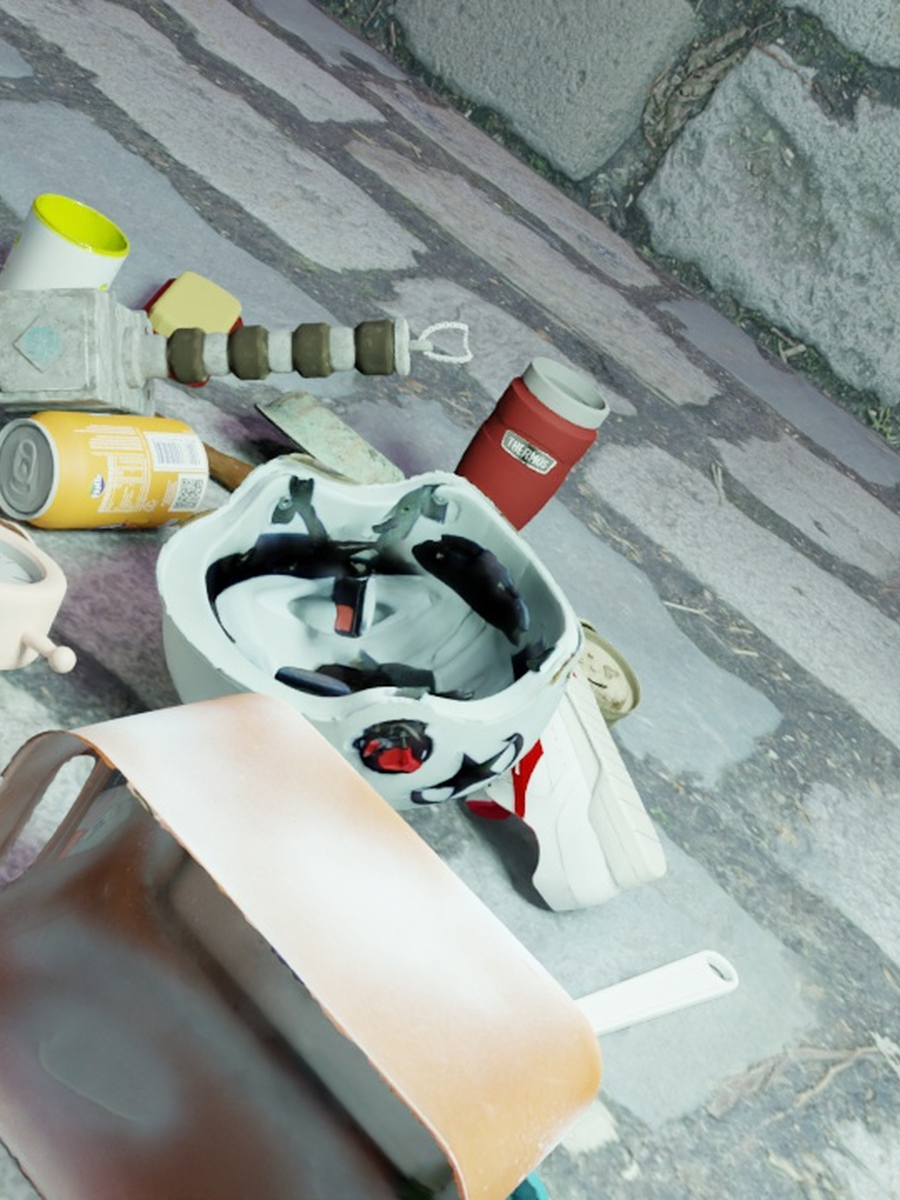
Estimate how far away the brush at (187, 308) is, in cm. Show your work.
Opposite edges: (145, 312), (241, 306)
Physical size across the view ≈ 8.7 cm
Size in the image = sqrt((241 - 145)^2 + (312 - 306)^2) = 96 px
Focal length ≈ 1530 px
Distance from the camera = focal length * physical size / size in the image = 1530 * 8.7 / 96 = 138.7 cm
